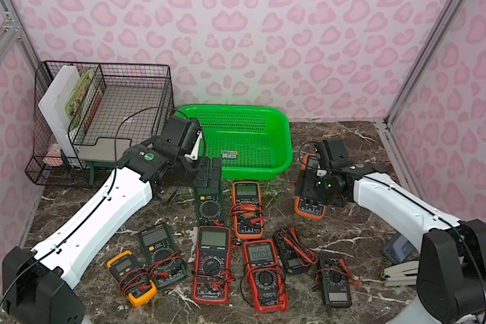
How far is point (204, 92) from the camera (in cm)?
118.0
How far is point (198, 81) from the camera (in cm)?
114.2
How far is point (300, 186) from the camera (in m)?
0.859
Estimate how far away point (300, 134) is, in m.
1.201
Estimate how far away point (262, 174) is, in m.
1.091
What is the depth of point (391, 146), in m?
1.188
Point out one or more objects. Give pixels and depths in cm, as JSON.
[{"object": "orange multimeter with leads", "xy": [249, 222], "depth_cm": 93.3}, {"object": "black wire mesh rack", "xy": [88, 112], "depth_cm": 98.1}, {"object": "dark green multimeter", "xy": [163, 250], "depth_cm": 90.0}, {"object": "yellow multimeter", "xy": [133, 280], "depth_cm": 82.9}, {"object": "black clamp multimeter", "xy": [334, 271], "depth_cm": 83.8}]
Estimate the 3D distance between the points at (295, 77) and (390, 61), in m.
0.297
